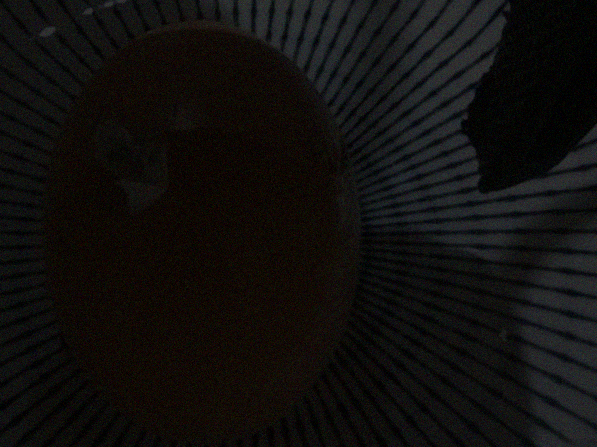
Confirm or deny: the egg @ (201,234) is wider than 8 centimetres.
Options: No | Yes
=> No
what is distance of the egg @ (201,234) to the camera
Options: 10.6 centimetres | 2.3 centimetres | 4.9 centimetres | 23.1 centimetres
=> 10.6 centimetres
